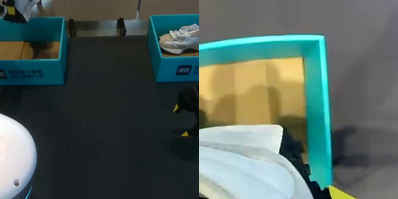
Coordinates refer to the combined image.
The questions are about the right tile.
[INFO] camera depth of the spot at x=265, y=104: 395 mm
[INFO] distance camera to the spot at x=327, y=20: 416 mm
[INFO] camera-to-spot at x=212, y=83 distance: 377 mm
